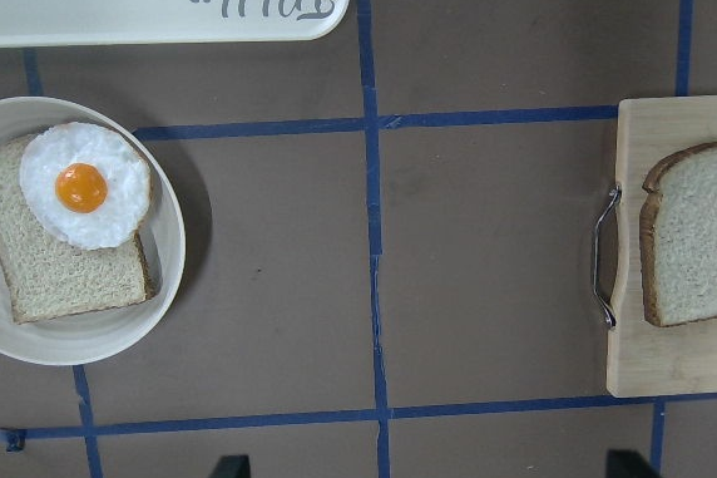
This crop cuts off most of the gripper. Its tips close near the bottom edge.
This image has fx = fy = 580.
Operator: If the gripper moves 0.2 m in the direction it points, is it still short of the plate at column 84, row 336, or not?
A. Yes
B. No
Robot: A.
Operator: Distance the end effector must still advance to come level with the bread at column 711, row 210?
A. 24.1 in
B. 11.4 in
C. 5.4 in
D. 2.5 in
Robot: B.
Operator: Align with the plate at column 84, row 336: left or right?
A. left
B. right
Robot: A.
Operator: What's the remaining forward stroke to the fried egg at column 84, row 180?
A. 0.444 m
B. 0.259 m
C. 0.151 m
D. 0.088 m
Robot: B.
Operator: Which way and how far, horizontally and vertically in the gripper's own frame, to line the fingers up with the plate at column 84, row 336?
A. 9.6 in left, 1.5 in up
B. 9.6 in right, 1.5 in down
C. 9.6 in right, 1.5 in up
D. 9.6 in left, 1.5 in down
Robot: D.
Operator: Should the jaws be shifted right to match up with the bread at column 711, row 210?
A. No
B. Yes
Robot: B.
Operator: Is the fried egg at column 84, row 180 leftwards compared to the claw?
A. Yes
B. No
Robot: A.
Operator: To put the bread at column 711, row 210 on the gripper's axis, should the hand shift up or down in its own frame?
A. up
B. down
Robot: A.
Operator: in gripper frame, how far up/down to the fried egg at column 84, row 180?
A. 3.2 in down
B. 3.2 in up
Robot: B.
